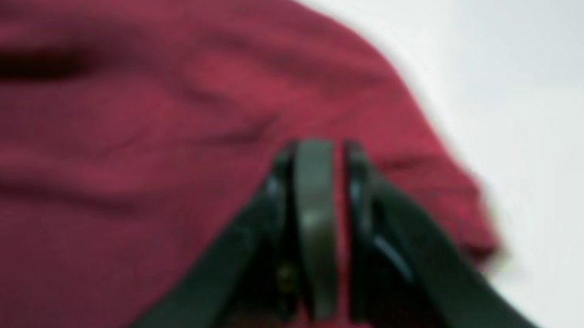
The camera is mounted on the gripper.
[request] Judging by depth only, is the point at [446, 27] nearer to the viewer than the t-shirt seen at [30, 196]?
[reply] No
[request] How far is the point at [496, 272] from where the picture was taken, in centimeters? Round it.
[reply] Depth: 15cm.
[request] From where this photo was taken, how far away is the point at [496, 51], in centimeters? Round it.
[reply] About 18cm from the camera.
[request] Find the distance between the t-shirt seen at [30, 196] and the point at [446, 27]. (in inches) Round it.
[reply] I get 7in.
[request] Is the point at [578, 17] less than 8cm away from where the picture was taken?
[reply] No
